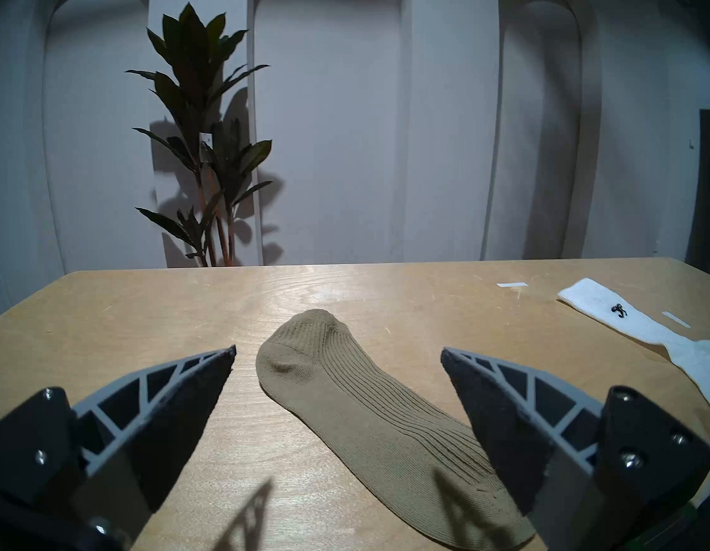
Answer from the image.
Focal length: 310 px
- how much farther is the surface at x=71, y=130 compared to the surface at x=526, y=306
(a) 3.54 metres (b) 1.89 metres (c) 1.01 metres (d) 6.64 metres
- c
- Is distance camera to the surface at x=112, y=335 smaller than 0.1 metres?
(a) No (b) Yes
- a
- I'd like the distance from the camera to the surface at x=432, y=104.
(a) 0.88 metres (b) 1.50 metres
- b
